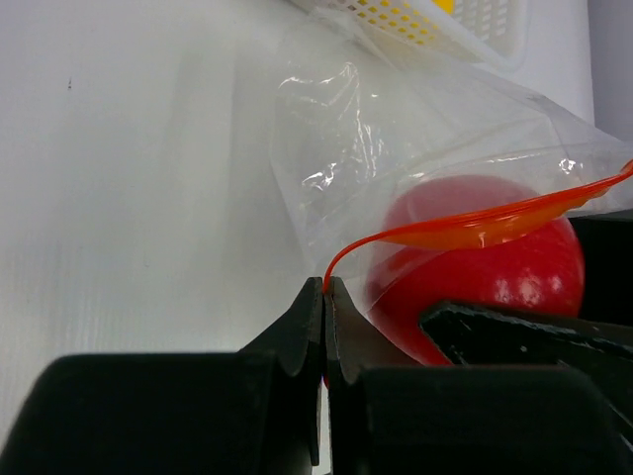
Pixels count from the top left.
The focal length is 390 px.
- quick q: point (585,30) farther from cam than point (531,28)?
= yes
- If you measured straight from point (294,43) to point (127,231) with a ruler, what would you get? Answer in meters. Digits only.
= 0.202
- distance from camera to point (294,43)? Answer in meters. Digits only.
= 0.319
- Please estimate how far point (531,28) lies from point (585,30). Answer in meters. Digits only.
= 0.191
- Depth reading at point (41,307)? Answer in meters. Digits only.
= 0.213
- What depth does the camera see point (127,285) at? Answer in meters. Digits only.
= 0.237
